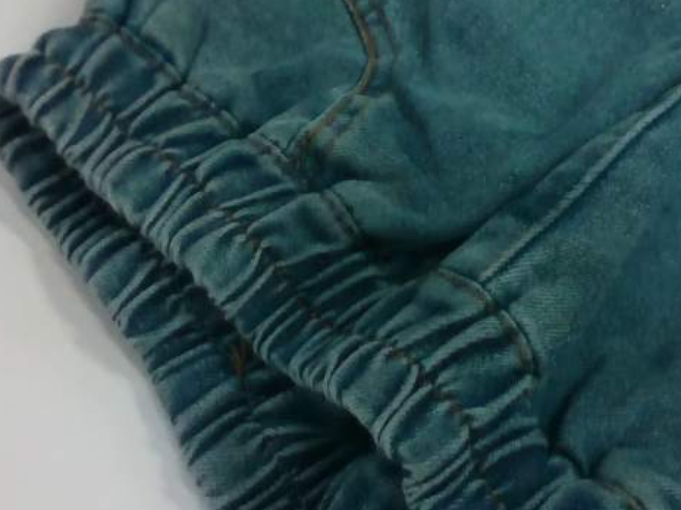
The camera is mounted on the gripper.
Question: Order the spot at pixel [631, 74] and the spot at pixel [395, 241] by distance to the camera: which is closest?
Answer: the spot at pixel [395, 241]

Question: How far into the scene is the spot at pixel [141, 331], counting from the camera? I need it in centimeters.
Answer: 21.9 centimeters

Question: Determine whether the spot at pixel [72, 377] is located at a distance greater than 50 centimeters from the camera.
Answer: no

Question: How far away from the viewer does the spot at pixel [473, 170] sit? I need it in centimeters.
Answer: 23.8 centimeters

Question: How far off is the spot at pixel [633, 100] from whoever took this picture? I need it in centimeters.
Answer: 25.2 centimeters

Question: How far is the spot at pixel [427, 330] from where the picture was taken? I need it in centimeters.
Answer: 20.5 centimeters

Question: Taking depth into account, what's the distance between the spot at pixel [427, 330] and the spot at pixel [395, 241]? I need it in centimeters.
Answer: 3.0 centimeters

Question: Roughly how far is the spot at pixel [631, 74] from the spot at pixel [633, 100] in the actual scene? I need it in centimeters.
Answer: 1.5 centimeters

